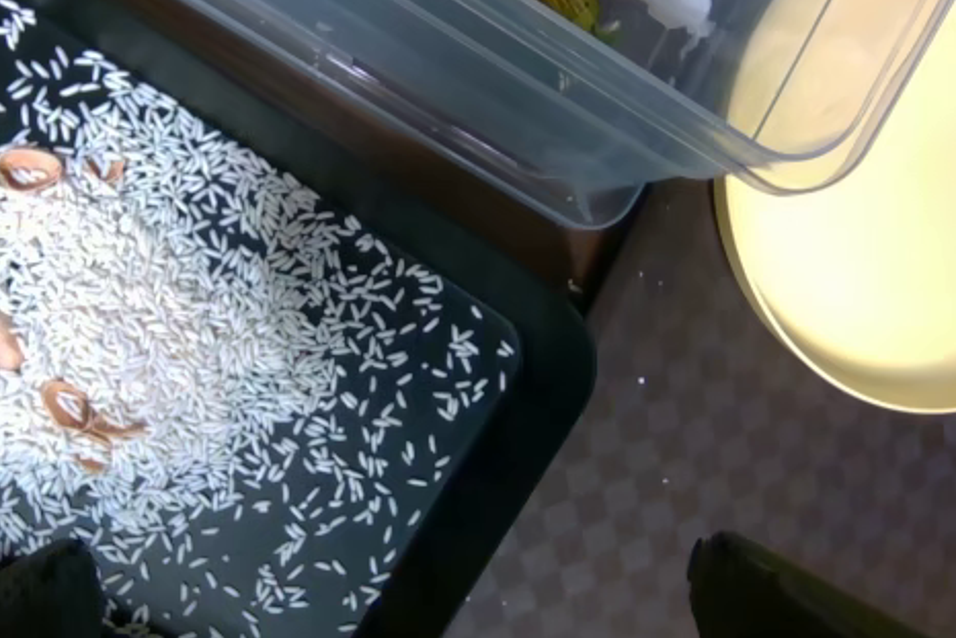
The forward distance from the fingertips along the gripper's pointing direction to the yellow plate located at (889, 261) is 18 cm.
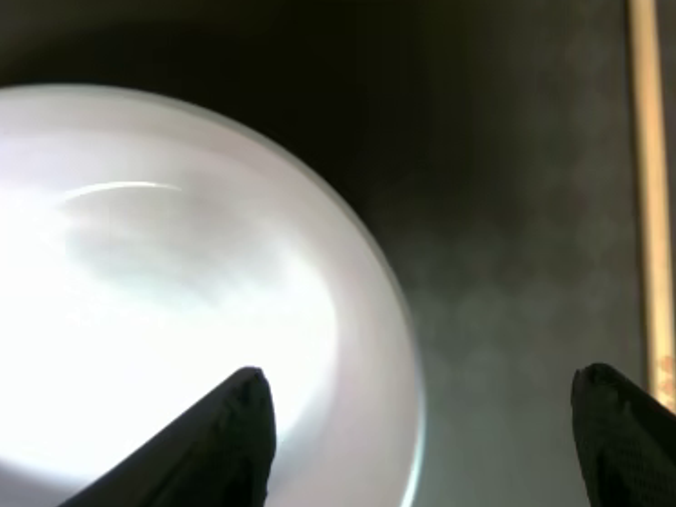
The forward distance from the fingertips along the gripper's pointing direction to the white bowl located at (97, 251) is 5 cm.
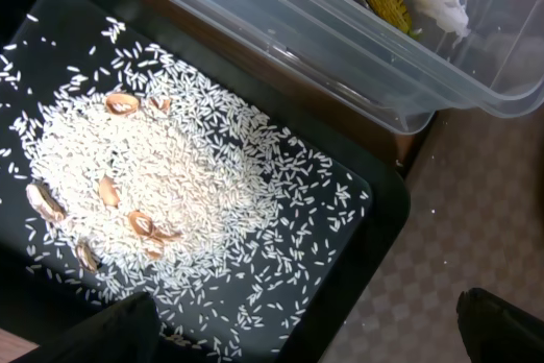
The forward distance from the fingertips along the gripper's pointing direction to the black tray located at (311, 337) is 9 cm.
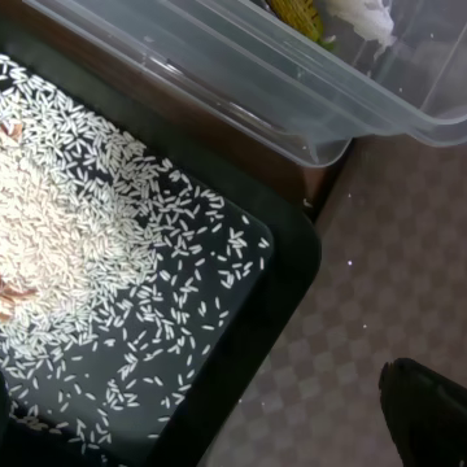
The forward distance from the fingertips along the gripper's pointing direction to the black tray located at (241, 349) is 11 cm.
